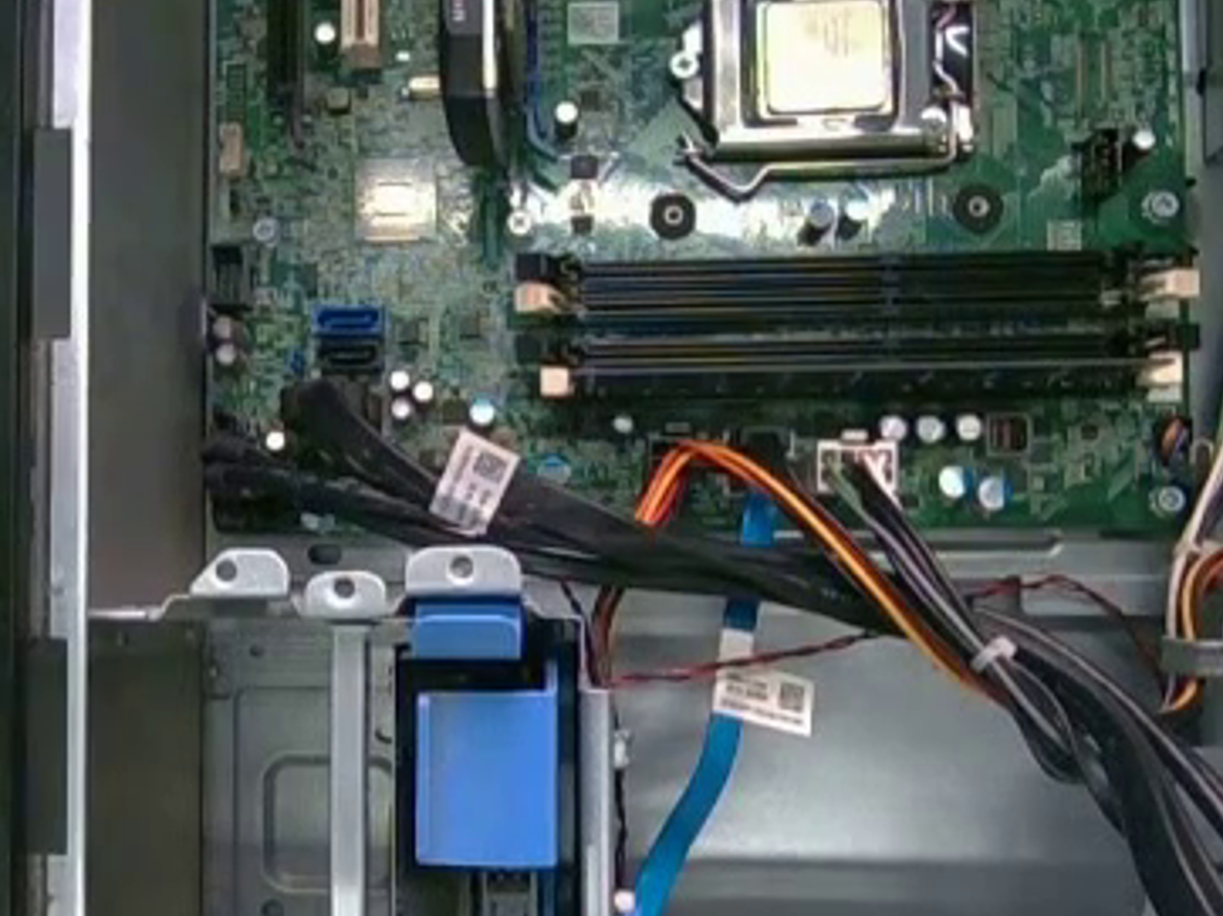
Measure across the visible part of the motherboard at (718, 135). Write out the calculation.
Physical size ≈ 24.5 cm
Endpoints: (214, 135), (1184, 135)
Size in pixels = 1184 - 214 = 970 px
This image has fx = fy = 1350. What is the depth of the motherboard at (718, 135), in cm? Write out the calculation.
Depth = focal length * physical size / size in pixels = 1350 * 24.5 / 970 = 34.1 cm
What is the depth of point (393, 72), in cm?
35.1
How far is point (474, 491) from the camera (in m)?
0.28
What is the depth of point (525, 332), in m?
0.34
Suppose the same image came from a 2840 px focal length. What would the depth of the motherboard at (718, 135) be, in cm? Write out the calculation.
Depth = focal length * physical size / size in pixels = 2840 * 24.5 / 970 = 71.7 cm
